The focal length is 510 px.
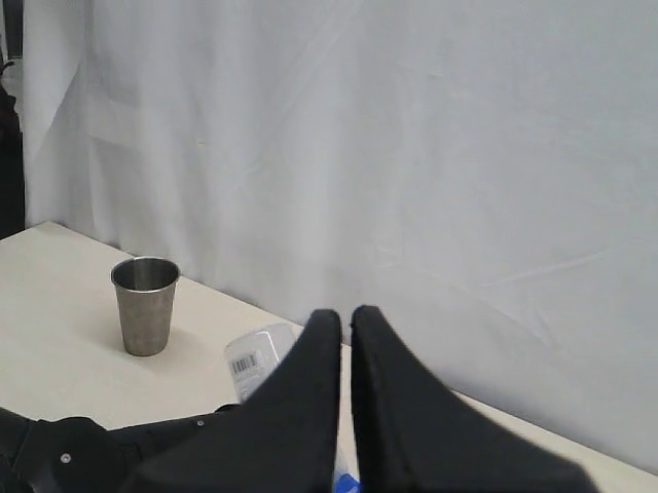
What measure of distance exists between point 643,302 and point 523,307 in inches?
5.59

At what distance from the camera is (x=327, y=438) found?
0.064 meters

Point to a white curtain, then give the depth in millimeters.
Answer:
(463, 154), 666 millimeters

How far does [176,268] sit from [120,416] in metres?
0.205

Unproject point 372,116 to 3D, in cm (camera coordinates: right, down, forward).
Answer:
(6.1, -15.1, 69.2)

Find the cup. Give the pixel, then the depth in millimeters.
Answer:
[145, 302], 689 millimeters

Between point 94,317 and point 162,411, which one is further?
point 94,317

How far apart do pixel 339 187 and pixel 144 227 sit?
1.312 feet

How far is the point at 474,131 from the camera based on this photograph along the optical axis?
25.57 inches

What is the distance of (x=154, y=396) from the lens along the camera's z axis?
67.9 centimetres

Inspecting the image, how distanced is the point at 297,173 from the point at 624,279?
1.518ft

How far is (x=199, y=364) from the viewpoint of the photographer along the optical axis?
744 millimetres

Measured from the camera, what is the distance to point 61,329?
76.2 cm

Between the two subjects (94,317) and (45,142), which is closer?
(94,317)

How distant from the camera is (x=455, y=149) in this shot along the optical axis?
26.25 inches

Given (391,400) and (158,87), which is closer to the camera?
(391,400)

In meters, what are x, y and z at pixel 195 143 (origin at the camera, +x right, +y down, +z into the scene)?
(-0.212, -0.135, 0.816)

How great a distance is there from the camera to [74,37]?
32.58 inches

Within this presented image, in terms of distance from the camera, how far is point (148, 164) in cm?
87.0
